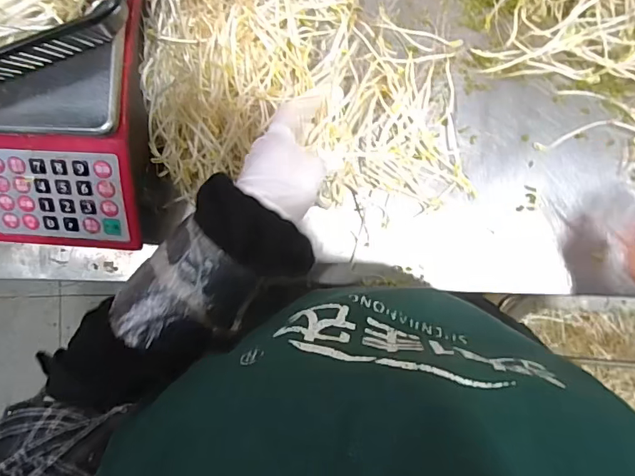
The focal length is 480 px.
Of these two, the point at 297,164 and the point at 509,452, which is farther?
the point at 297,164

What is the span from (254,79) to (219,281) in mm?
178

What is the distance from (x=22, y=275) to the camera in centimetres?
42.2

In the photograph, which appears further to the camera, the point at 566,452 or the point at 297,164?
the point at 297,164

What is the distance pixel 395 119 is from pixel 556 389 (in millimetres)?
241

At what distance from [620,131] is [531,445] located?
31.7 cm

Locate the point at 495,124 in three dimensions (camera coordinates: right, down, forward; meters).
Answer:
(0.151, -0.098, 0.410)

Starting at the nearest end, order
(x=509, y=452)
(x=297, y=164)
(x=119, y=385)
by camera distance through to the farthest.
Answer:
(x=509, y=452) → (x=119, y=385) → (x=297, y=164)

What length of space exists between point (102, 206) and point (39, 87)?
0.332ft

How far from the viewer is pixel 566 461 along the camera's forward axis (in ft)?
0.662

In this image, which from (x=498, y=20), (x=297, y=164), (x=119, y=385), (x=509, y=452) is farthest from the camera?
(x=498, y=20)

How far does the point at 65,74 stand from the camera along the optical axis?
310 mm

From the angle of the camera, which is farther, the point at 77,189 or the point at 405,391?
the point at 77,189

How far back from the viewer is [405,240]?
414mm

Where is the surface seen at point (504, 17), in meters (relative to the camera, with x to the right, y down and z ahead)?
(0.159, -0.190, 0.400)

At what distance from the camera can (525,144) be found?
41.3cm

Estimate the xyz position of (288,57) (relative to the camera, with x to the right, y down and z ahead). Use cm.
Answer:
(-2.5, -15.7, 39.4)

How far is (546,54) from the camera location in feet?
1.321

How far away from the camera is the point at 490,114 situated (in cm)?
41.0

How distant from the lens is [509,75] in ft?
1.334

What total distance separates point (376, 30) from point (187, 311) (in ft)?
0.940

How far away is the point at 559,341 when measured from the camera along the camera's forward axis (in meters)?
0.824

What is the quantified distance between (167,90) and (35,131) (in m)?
0.111
